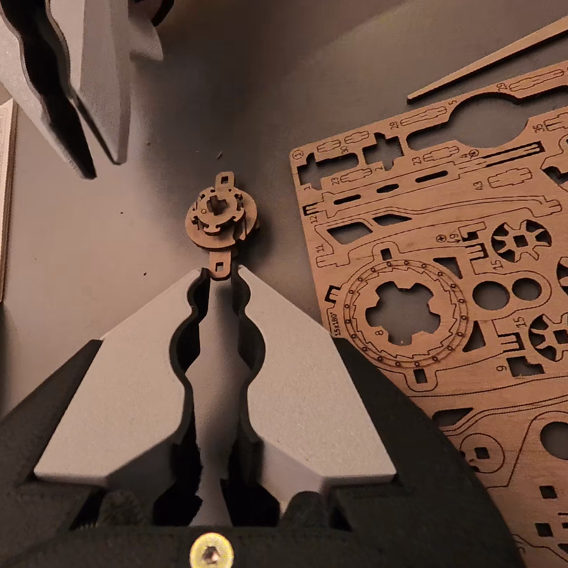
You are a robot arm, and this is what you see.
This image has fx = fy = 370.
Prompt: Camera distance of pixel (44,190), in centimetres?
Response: 20.0

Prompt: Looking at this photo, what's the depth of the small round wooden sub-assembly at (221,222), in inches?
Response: 5.7

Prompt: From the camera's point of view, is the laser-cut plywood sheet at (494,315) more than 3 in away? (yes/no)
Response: yes

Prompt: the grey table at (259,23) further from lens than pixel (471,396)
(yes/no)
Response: yes

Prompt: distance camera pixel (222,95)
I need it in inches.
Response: 7.6

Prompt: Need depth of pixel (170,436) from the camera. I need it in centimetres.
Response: 6.6

